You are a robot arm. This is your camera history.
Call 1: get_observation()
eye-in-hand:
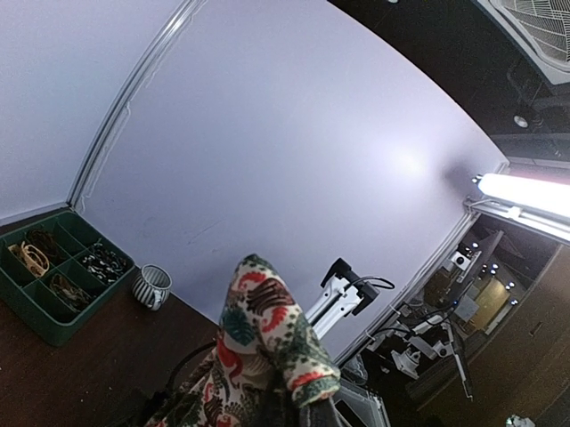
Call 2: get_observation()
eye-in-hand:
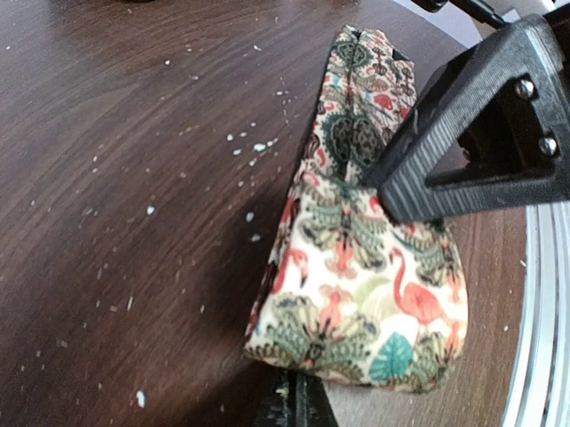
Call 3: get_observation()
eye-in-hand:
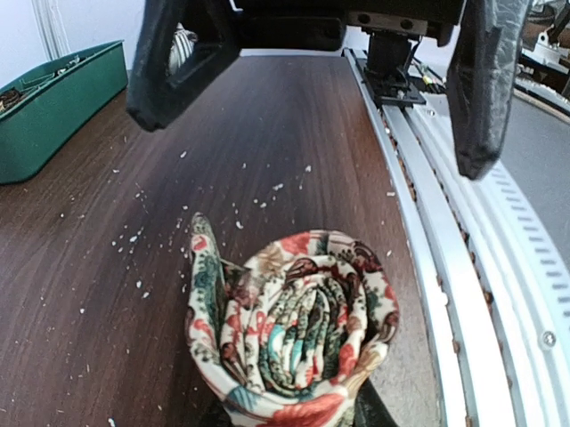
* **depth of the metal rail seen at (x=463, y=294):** 6 inches.
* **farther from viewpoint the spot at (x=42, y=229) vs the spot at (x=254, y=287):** The spot at (x=42, y=229).
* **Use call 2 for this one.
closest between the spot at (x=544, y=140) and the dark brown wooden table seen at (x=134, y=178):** The spot at (x=544, y=140).
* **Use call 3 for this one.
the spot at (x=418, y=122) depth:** 12 inches.
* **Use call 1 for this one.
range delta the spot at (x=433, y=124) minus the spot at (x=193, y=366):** 6 inches.
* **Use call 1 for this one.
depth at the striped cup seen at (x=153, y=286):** 25 inches.
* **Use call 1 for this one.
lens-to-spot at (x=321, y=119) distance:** 30 inches.
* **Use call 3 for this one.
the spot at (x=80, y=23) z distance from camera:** 19 inches.
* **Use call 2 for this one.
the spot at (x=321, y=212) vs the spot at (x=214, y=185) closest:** The spot at (x=321, y=212).
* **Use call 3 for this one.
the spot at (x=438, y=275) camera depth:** 6 inches.
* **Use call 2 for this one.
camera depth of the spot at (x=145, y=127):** 5 inches.
